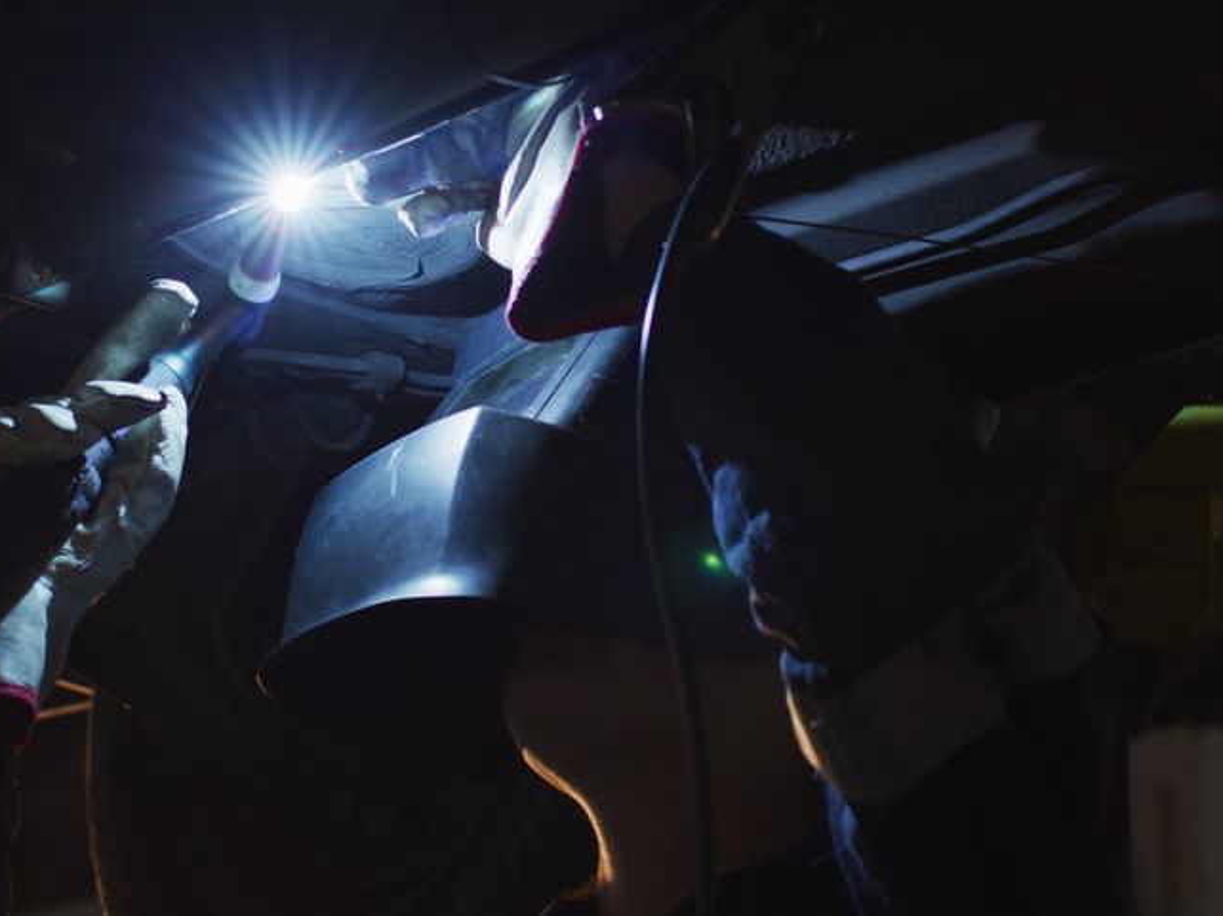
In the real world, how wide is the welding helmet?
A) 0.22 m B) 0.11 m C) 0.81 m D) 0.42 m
A

